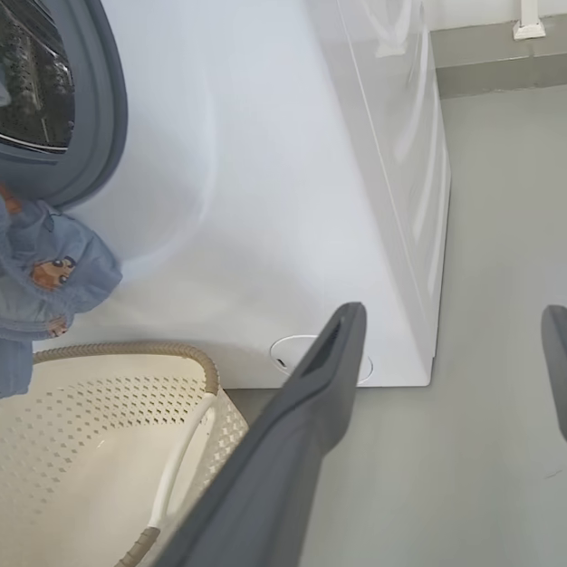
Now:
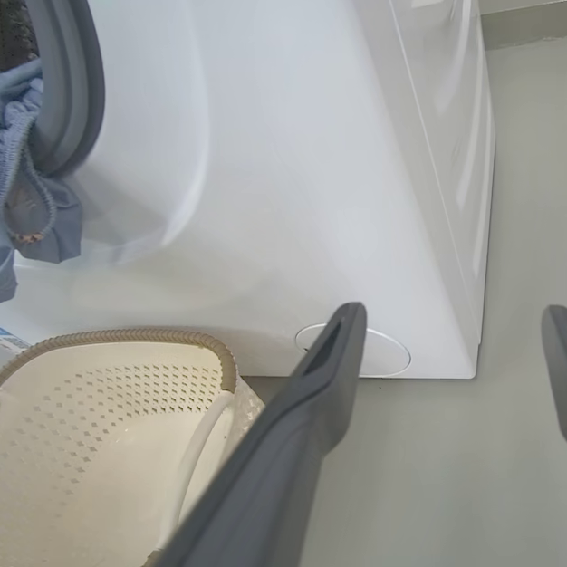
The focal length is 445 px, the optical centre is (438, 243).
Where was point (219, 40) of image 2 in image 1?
[232, 108]
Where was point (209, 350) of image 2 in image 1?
[193, 360]
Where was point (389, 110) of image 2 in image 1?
[358, 161]
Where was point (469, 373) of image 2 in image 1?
[425, 382]
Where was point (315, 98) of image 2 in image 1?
[302, 151]
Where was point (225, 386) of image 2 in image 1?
[208, 390]
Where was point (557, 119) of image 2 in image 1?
[506, 161]
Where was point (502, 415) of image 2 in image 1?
[451, 417]
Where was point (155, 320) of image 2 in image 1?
[140, 334]
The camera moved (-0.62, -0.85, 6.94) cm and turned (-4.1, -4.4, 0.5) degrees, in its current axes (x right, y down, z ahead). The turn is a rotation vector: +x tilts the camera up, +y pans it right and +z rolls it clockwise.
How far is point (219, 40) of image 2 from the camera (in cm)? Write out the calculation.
Same point in image 1: (232, 108)
Lens distortion: small
With the camera's turn undone = (232, 108) rotated by (4.1, 4.4, -0.5) degrees = (267, 79)
Shift in x = 267 − 219 = 48 px
Pixels from centre = 267 − 438 = -171 px
Depth = (focal length × move right − pixels from centre × move ahead) / shift = (445 × (-0.62) − (-171) × 6.94) / 48 = (-275.9 − (-1186.74)) / 48 = 910.84 / 48 = 19.0 cm
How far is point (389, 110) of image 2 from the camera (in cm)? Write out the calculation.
Same point in image 1: (358, 161)
Lens distortion: small
With the camera's turn undone = (358, 161) rotated by (4.1, 4.4, -0.5) degrees = (391, 129)
Shift in y = 129 − 110 = 19 px
Pixels from centre = 129 − 243 = -114 px
Depth = (focal length × move down − pixels from centre × move ahead) / shift = (445 × (-0.85) − (-114) × 6.94) / 19 = (-378.25 − (-791.16)) / 19 = 412.91 / 19 = 21.7 cm
